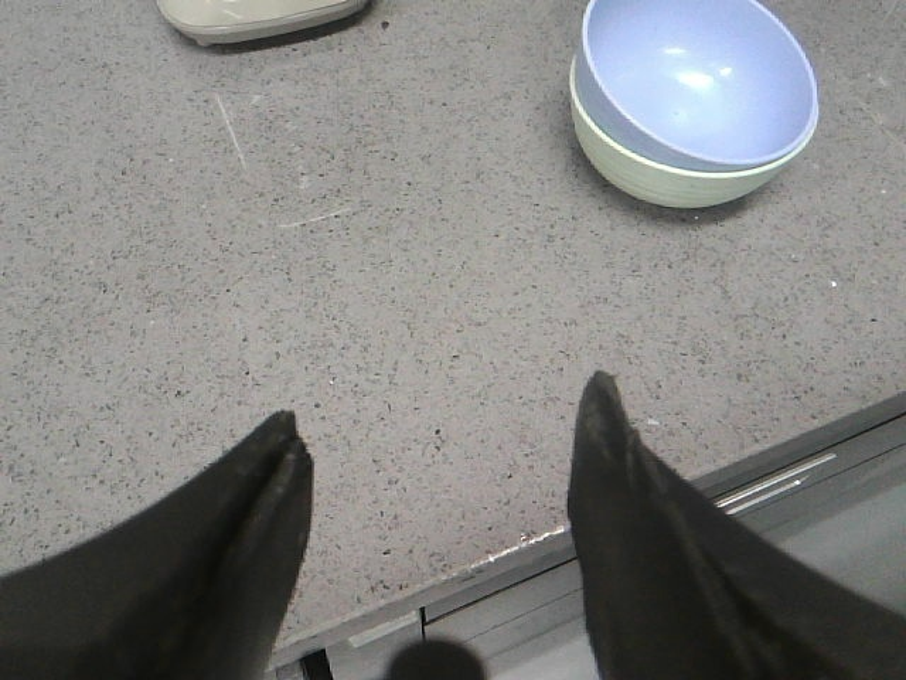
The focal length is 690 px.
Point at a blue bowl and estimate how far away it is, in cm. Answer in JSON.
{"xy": [700, 84], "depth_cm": 43.5}
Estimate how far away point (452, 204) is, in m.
0.407
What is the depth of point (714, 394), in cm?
34.4
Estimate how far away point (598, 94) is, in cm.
34.8
